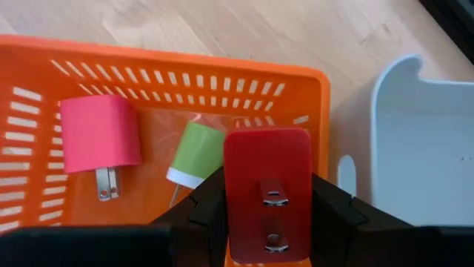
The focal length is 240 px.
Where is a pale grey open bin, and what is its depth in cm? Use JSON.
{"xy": [422, 133], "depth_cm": 17.8}
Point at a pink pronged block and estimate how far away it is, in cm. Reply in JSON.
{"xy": [100, 133], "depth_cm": 12.0}
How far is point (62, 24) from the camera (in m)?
0.159
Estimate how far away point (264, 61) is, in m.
0.170
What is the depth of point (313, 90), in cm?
11.7
